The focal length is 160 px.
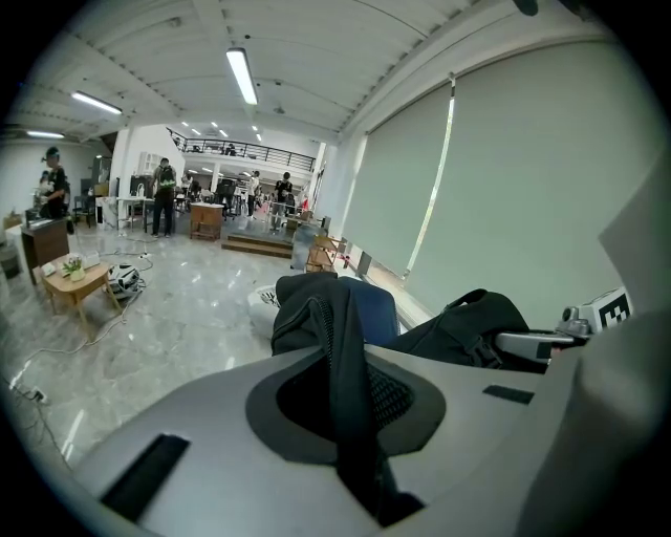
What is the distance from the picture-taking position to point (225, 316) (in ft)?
4.144

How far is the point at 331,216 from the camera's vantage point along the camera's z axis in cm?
264.0

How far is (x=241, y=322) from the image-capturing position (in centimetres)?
126.6

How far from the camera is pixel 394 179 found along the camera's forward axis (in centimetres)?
141.4

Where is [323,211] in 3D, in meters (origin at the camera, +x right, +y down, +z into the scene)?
(-0.289, -1.208, 3.252)

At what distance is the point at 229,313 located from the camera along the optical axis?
1310mm

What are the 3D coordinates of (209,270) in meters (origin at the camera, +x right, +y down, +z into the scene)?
(-1.785, 0.029, 1.863)

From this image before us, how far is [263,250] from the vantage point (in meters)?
2.939

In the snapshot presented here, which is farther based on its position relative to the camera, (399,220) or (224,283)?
(224,283)

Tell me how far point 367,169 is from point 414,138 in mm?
950

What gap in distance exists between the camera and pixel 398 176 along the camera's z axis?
1355 mm

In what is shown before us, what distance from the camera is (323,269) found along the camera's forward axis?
99.35 inches

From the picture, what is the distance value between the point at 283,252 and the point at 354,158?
217.7 cm

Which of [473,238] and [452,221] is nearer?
[473,238]

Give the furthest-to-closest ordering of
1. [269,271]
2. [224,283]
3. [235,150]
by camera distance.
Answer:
[235,150] > [269,271] > [224,283]

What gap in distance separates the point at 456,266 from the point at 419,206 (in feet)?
1.848

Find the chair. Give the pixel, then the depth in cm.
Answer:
[376, 313], 67.9 cm

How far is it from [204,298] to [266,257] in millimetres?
1567
